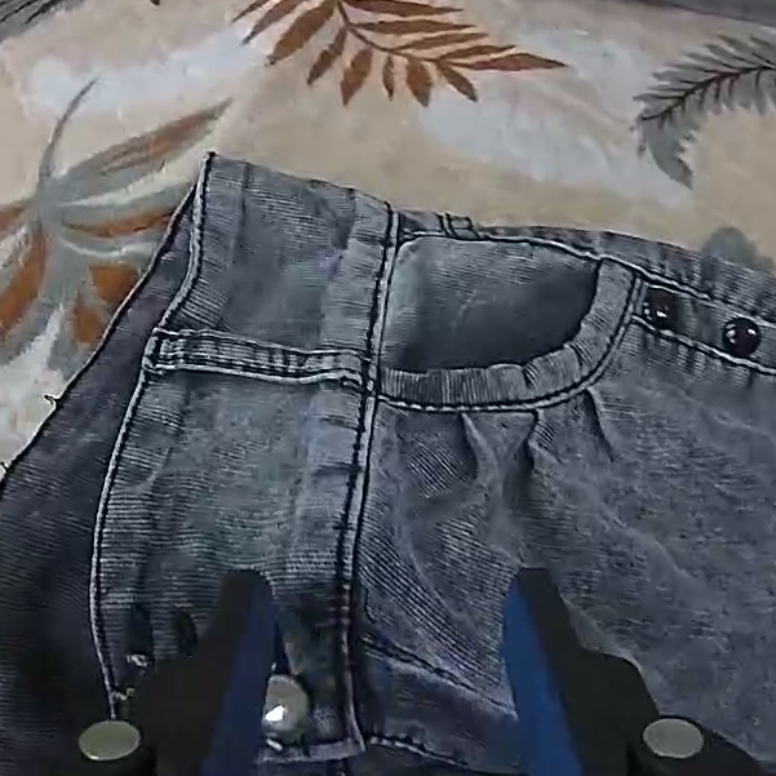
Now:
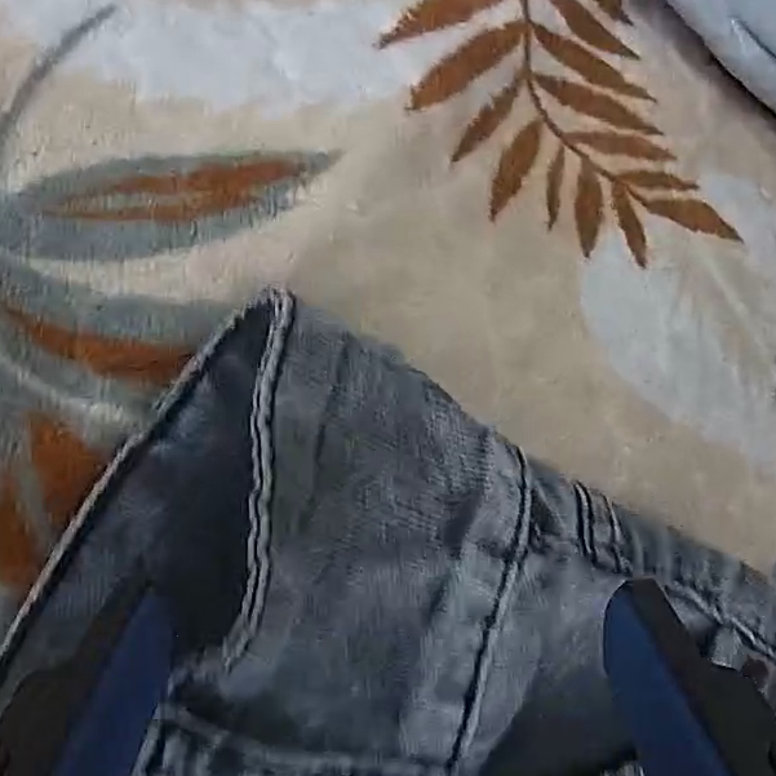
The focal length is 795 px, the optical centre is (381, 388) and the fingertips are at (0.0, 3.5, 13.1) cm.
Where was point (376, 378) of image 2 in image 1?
[272, 178]
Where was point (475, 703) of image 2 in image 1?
[379, 319]
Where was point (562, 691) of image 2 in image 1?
[449, 310]
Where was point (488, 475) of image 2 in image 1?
[358, 207]
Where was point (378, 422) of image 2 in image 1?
[279, 195]
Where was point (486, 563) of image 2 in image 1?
[367, 247]
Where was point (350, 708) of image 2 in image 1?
[289, 330]
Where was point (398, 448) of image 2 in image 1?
[297, 205]
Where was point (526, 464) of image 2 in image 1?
[387, 202]
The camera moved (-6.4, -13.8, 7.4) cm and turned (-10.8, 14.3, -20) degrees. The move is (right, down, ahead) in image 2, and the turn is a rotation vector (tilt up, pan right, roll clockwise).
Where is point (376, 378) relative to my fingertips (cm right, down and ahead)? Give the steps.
Match in image 1: (272, 178)
Lens distortion: small
Corrected for the turn = (272, 178) rotated by (10.8, -14.3, 20) degrees = (165, -75)
Disparity in y = -75 - 378 = -453 px
Pixels from centre = -75 - 388 = -463 px
Depth = (focal length * move down - pixels from centre * move ahead) / disparity = (795 * (-13.8) - (-463) * 7.4) / (-453) = (-10971 - (-3426.2)) / (-453) = -7544.8 / (-453) = 16.7 cm
Right of the camera = (x - centre x) * depth / focal length = (376 - 381) * 16.7 / 795 = -0.1 cm
Down from the camera = (y - centre y) * depth / focal length = (378 - 388) * 16.7 / 795 = -0.2 cm
From the fingertips = (right, down, depth) - fingertips = (-0.1, -0.2, 16.7) - (0.0, 3.5, 13.1) = (-0.1, -3.7, 3.6) cm
Between the fingers? no
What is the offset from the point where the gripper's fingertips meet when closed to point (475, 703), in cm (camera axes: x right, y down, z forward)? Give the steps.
Match in image 1: (379, 319)
Lens distortion: large, but it mostly cancels out here
Corrected for the turn = (379, 319) rotated by (10.8, -14.3, 20) degrees = (229, 130)
Disparity in y = 130 - 703 = -573 px
Pixels from centre = 130 - 388 = -258 px
Depth = (focal length * move down - pixels from centre * move ahead) / disparity = (795 * (-13.8) - (-258) * 7.4) / (-573) = (-10971 - (-1909.2)) / (-573) = -9061.8 / (-573) = 15.8 cm
Right of the camera ≈ 2.0 cm
Down from the camera ≈ 6.7 cm
From the fingertips = (right, down, depth) - fingertips = (2.0, 6.7, 15.8) - (0.0, 3.5, 13.1) = (2.0, 3.2, 2.7) cm
Between the fingers? no
